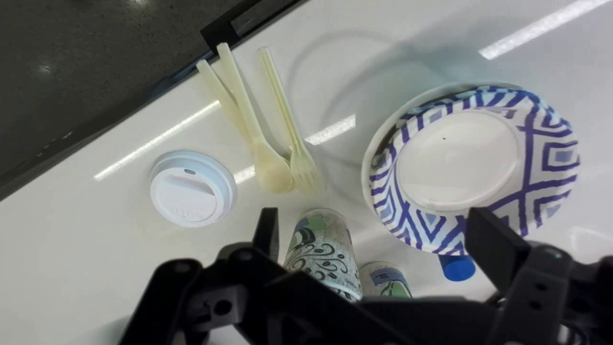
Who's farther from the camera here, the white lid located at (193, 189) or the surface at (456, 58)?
the white lid located at (193, 189)

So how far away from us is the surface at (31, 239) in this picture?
0.441 m

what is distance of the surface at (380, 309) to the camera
0.091 m

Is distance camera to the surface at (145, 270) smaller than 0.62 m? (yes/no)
yes

